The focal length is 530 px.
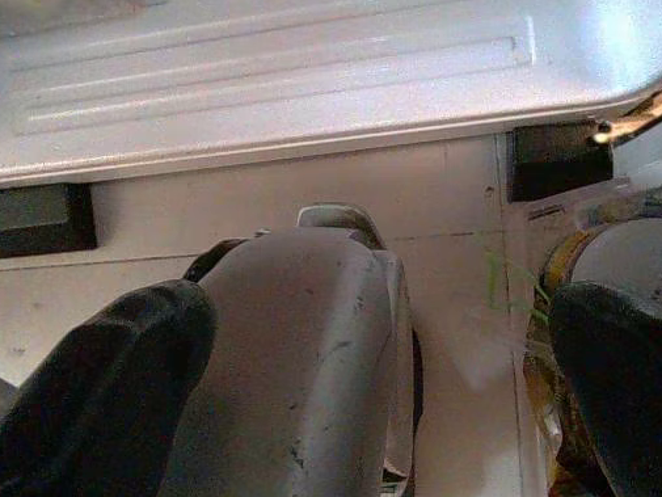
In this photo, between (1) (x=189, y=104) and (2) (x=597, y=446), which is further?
(1) (x=189, y=104)

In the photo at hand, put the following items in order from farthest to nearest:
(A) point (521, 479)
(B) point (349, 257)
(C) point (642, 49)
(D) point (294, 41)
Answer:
(A) point (521, 479) → (D) point (294, 41) → (C) point (642, 49) → (B) point (349, 257)

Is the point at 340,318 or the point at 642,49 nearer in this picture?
the point at 340,318

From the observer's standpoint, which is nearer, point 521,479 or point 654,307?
point 654,307

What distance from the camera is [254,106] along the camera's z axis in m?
0.412

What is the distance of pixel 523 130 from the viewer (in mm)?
435

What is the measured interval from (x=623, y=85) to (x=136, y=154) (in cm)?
37.1

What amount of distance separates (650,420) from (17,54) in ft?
1.763

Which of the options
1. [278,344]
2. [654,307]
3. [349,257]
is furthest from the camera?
[349,257]

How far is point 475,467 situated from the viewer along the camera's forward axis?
0.484 metres

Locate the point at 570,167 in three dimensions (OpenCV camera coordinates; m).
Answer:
(0.202, -0.068, 0.438)

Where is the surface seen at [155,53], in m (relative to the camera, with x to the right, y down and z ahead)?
(-0.141, -0.157, 0.431)

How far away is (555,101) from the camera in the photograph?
0.363m

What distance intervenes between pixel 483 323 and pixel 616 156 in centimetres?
18.0

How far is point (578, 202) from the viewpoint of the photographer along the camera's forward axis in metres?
0.442

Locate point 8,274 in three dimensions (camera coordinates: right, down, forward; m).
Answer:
(-0.347, 0.028, 0.588)

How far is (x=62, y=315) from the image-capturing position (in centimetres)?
57.3

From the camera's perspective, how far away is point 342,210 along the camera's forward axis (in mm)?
278

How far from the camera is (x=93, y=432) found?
6.4cm

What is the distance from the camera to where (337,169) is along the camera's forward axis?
1.605 ft

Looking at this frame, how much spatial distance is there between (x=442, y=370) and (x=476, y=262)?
10.5 centimetres

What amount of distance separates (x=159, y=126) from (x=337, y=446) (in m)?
0.387

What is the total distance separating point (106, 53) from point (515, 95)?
1.074ft
